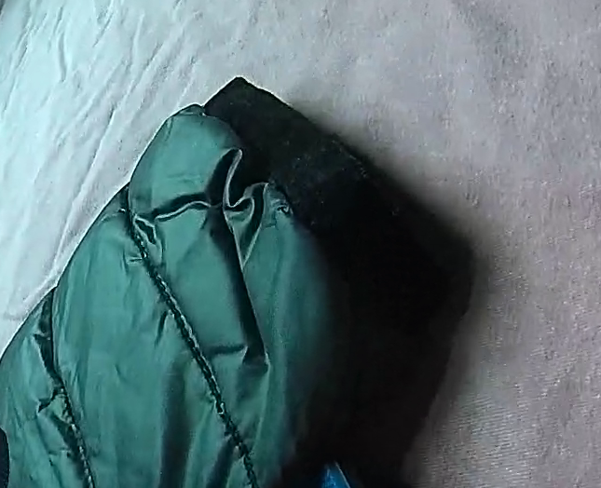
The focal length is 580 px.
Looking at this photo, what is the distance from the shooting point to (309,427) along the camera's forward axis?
0.345ft

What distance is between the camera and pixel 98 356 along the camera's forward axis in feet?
0.451

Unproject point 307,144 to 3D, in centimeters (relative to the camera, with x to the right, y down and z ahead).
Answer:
(0.2, -2.2, 12.7)

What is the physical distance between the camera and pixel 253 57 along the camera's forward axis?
7.97 inches

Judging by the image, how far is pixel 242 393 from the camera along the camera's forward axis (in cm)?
11.0

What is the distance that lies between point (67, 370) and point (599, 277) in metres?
0.133

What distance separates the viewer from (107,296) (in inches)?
5.52

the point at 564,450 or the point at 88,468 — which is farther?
the point at 88,468

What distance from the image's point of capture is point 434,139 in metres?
0.143

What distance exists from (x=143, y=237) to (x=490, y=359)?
8.6cm

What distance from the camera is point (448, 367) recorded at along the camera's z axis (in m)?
0.119

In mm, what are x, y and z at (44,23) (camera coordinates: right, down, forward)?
(-187, -174, 391)

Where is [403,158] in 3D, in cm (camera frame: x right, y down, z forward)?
(2.7, -2.2, 14.7)

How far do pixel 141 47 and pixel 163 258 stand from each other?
0.552ft

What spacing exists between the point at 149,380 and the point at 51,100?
0.242 m

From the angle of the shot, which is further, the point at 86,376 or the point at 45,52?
the point at 45,52

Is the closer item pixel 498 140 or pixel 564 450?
pixel 564 450

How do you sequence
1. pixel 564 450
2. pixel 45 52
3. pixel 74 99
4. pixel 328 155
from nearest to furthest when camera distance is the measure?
1. pixel 564 450
2. pixel 328 155
3. pixel 74 99
4. pixel 45 52

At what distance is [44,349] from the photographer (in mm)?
158

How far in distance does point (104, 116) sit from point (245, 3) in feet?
0.285

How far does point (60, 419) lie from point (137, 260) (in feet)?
0.169

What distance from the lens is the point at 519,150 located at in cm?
12.7

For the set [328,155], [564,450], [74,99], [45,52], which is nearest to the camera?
[564,450]
